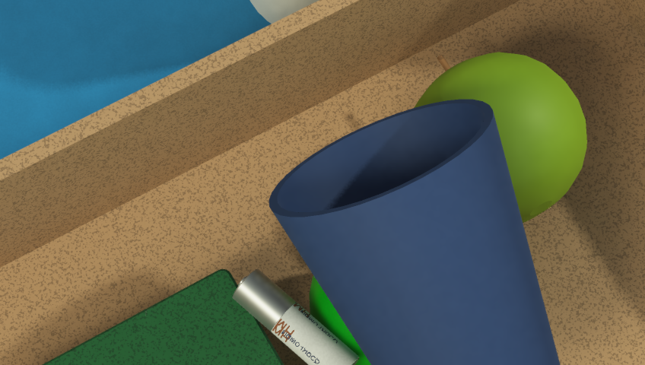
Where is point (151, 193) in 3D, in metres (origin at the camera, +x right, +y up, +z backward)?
(-0.070, -0.005, -0.615)

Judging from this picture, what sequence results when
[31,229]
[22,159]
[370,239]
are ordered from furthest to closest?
1. [31,229]
2. [22,159]
3. [370,239]

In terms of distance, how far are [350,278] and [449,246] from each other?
1.32 inches

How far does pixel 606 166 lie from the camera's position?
61.8cm

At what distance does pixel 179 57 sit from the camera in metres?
0.642

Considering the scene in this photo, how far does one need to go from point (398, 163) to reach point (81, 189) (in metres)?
0.131

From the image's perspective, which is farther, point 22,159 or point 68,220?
point 68,220

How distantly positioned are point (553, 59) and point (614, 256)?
9.1 centimetres

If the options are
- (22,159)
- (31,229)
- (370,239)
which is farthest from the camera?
(31,229)

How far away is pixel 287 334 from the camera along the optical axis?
0.542 metres

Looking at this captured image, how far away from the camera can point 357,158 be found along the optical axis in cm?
52.8

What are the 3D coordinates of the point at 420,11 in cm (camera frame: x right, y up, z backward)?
(4.0, 6.9, -60.5)

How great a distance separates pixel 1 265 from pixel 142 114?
0.323ft

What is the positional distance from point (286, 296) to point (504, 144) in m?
0.097

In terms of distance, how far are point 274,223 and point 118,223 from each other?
6.3cm

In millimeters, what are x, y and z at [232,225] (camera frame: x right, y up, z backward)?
(-37, -17, -610)

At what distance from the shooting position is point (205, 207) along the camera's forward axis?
0.613 metres

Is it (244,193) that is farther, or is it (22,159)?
(244,193)

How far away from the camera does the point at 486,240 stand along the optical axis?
47.2cm

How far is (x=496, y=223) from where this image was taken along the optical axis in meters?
0.475

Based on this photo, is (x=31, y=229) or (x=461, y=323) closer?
(x=461, y=323)

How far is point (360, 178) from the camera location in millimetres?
529

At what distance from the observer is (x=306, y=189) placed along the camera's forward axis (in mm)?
517
